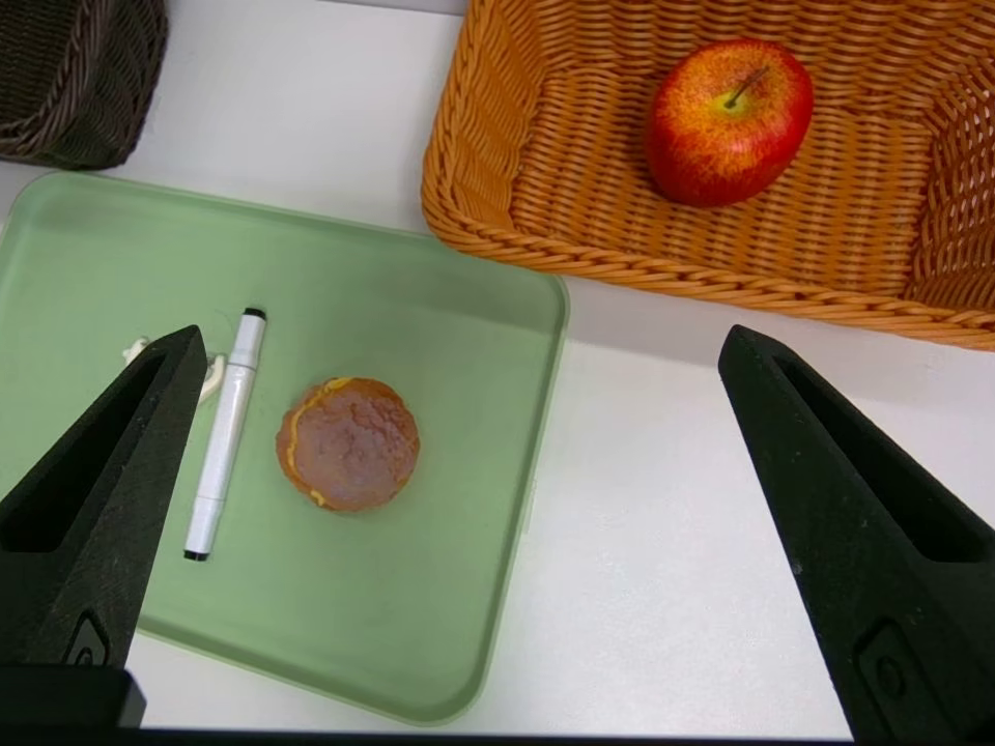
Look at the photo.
<question>The green tray at (376, 623) from the white pen at (226, 434), distance?</question>
<answer>5.5 in</answer>
<question>check: width of the bun < 5 in? (yes/no)</question>
<answer>Yes</answer>
<question>the depth at the red apple?</question>
<answer>12.9 in</answer>
<question>What is the distance between the red apple at (727, 120) and the bun at (347, 445), measured point to point?</question>
<answer>9.7 in</answer>
